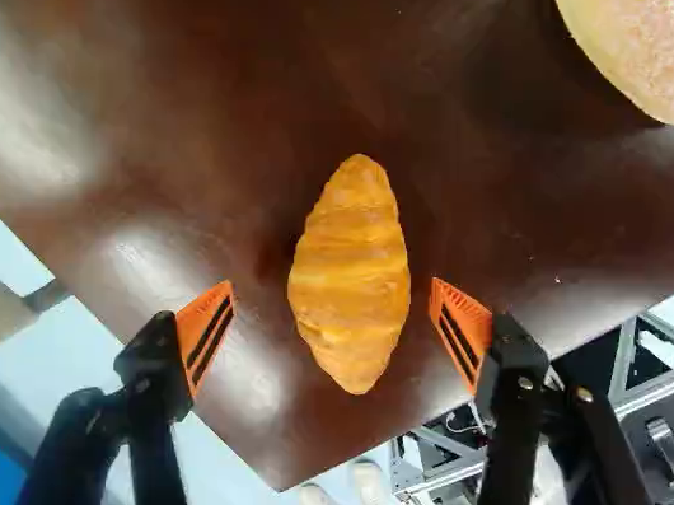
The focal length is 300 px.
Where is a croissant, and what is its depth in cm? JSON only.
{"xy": [349, 280], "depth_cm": 14.9}
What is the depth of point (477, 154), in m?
0.168
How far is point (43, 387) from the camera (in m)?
1.229
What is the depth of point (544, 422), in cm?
10.6
